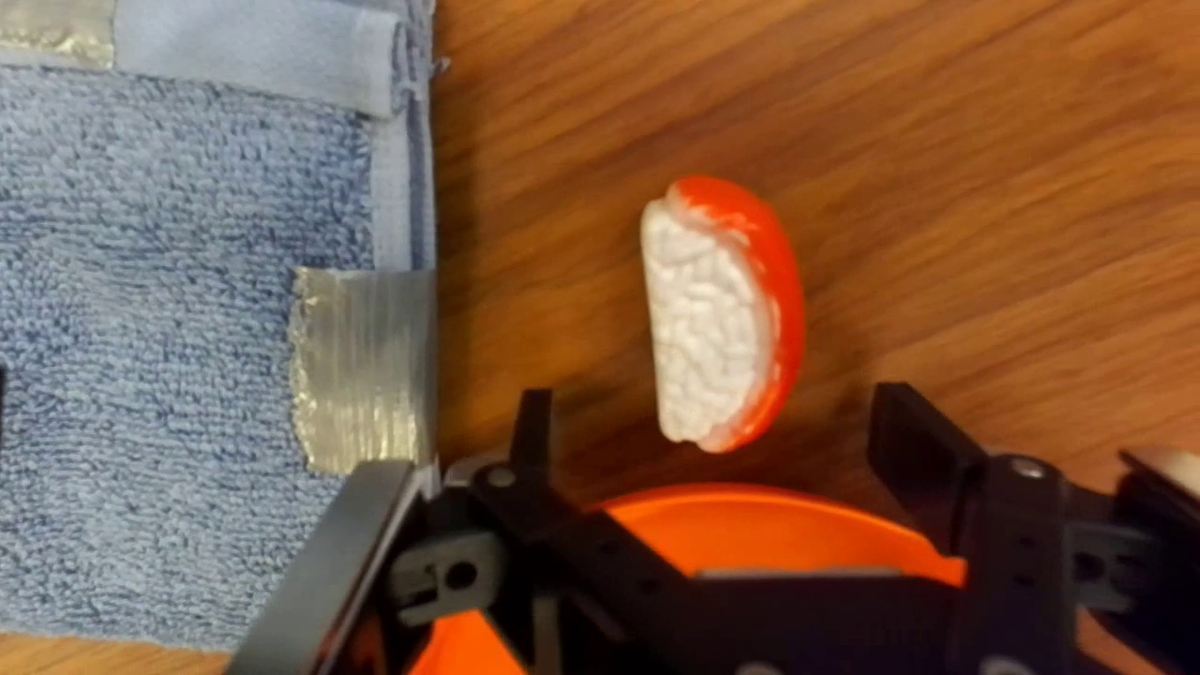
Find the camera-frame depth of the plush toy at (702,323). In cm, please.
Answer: From where the picture was taken, the plush toy at (702,323) is about 14.3 cm away.
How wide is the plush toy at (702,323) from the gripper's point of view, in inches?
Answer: Side to side, the width of the plush toy at (702,323) is about 1.2 in.
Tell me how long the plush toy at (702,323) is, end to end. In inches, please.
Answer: A ruler laid along the plush toy at (702,323) would read about 2.3 in.
